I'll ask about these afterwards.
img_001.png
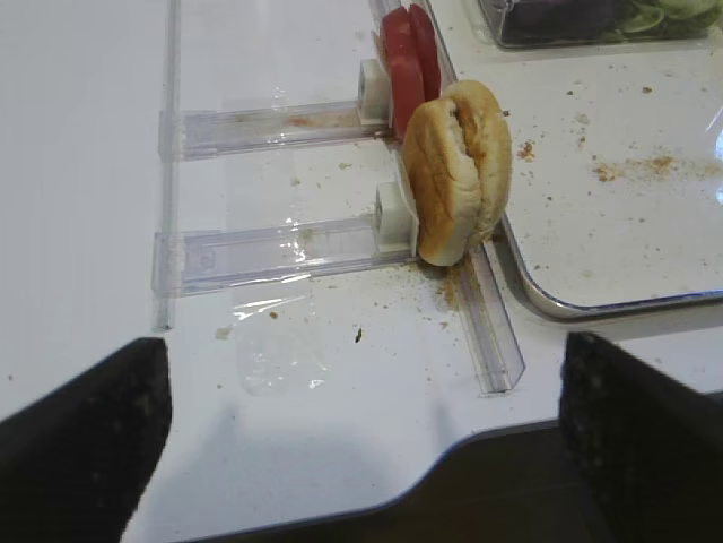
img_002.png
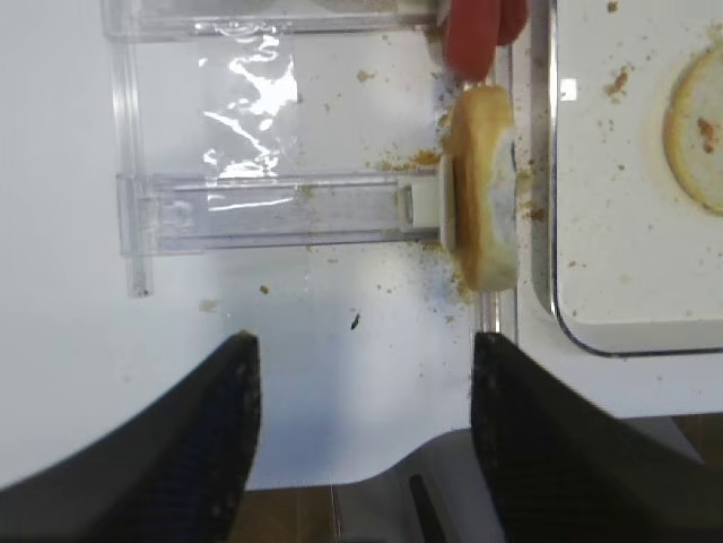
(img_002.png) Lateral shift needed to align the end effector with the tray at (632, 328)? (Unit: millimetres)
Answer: 135 mm right
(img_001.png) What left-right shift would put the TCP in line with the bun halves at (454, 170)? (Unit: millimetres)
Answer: 44 mm right
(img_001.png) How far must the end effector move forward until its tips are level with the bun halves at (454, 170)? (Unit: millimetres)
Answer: approximately 151 mm
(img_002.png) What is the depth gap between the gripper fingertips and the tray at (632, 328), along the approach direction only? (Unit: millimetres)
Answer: approximately 139 mm
